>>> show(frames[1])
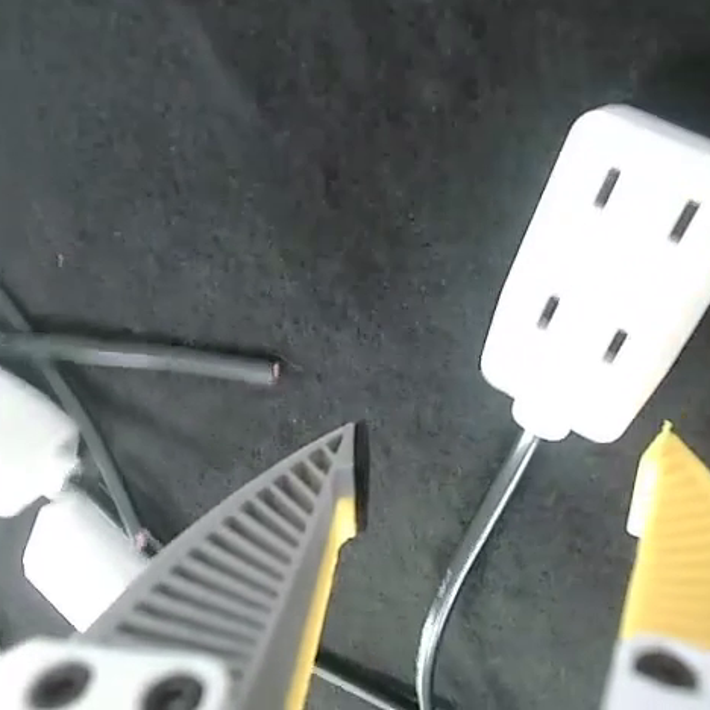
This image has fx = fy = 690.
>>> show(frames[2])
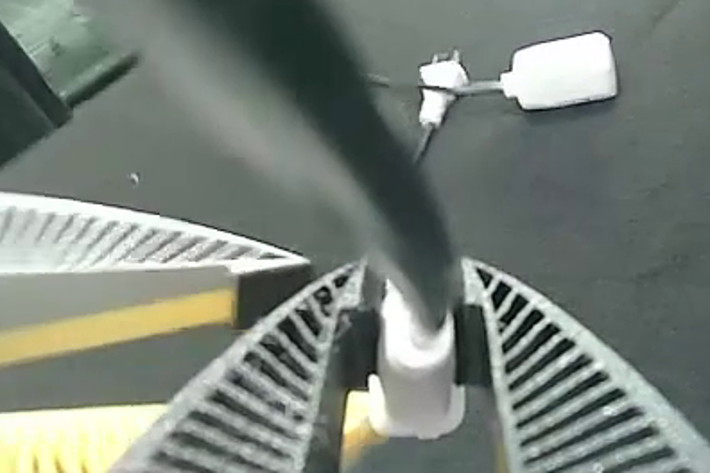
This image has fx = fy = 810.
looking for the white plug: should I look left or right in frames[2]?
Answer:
right
